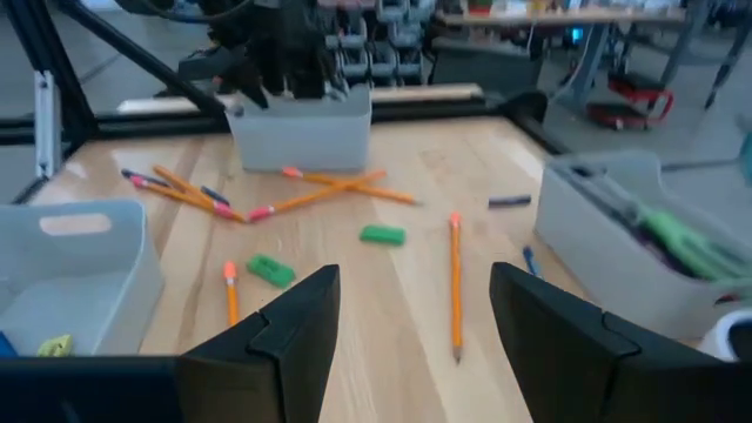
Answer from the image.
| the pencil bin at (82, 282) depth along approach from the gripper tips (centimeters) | 21.1 |
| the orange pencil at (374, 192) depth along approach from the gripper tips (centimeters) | 37.2 |
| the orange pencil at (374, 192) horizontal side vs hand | left |
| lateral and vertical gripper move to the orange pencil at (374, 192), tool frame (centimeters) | left by 1.7 and down by 9.1 |
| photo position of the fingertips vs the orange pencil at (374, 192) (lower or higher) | lower |
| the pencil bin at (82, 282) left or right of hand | left |
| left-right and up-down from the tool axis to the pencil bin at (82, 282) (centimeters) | left by 28.9 and down by 13.0 |
